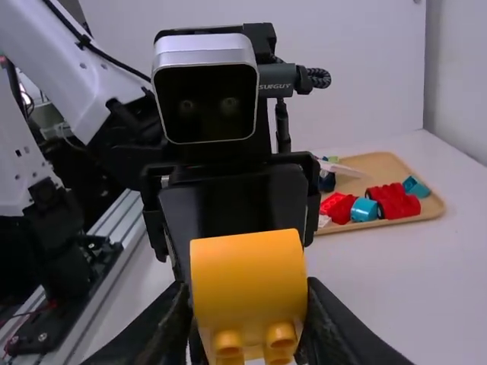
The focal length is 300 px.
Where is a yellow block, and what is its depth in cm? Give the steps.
Location: (249, 285)
Edge pixels: (193, 303), (307, 295)
Size in the image = √((307 − 193)² + (303 − 295)²) = 114 px
True size ≈ 3.0 cm
Distance from the camera = focal length × true size / size in the image = 300 × 3.0 / 114 = 7.9 cm
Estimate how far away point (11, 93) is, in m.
0.318
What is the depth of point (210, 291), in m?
0.078
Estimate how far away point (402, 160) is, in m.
0.640
